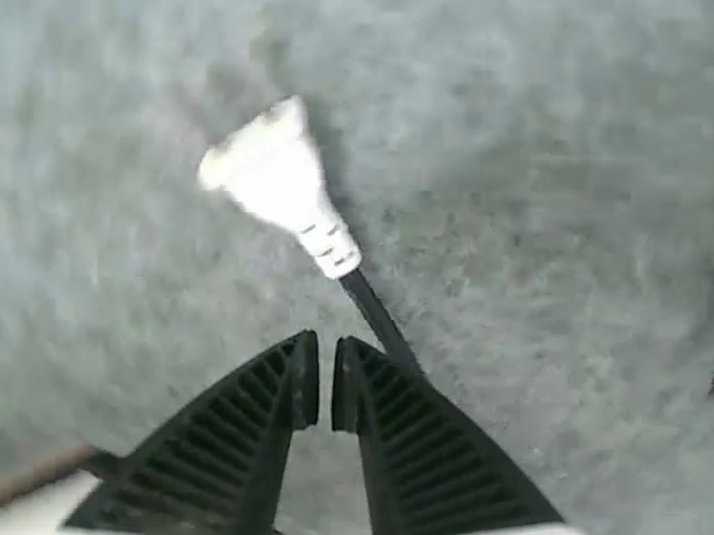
**How much distance separates the camera from the plug at (279,180)? In cm, please. Reply in plain English.**
Maybe 12.5cm.

**So how much further back is point (568,393) than point (580,214), then? In cm, please. Reply in plain English.**
It's 2.6cm deeper.

**How far is the plug at (279,180) located from point (254,77)? In cm, please. Reply in plain English.**
approx 2.2cm

**Depth-wise, which is further back, point (698,199) or point (116,512)? Reply in plain English.**
Point (698,199) is the farther one.

**If I'm looking through this camera, how far away is point (108,191)? In cm, please. Reply in plain English.**
14.0cm from the camera.

